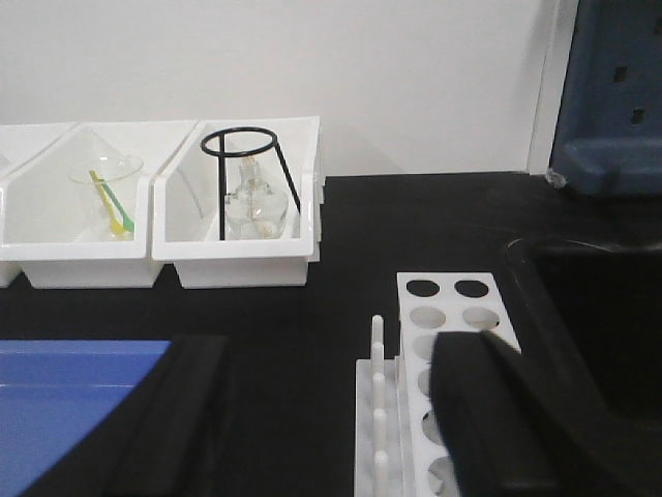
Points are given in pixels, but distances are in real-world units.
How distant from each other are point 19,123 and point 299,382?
0.59 meters

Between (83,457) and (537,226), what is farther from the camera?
(537,226)

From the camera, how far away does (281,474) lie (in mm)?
351

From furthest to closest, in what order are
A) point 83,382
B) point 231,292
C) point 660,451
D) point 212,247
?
point 231,292
point 212,247
point 83,382
point 660,451

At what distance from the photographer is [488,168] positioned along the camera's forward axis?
74.1 centimetres

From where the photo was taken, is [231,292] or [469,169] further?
[469,169]

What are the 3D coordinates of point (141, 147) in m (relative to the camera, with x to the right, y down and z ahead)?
(-0.245, -0.111, 0.671)

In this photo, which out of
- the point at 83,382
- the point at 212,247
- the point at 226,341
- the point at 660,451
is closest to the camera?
the point at 660,451

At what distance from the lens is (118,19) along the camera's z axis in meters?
0.66

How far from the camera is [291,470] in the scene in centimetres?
35.3

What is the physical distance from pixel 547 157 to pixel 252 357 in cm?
50.1

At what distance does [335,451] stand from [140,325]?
23.0 centimetres

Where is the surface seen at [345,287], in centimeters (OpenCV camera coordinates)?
(1.6, 5.6, 52.3)

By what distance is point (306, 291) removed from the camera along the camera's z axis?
0.52m

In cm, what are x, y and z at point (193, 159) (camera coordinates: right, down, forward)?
(-15.5, -8.3, 58.6)

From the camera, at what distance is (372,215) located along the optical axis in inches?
25.50

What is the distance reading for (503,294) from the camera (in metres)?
0.50

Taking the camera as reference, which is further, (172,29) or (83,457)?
(172,29)

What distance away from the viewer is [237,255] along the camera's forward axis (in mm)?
479

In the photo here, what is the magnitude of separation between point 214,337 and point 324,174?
649mm

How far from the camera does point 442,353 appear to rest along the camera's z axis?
10.3 cm

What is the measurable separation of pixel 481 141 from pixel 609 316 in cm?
27.9
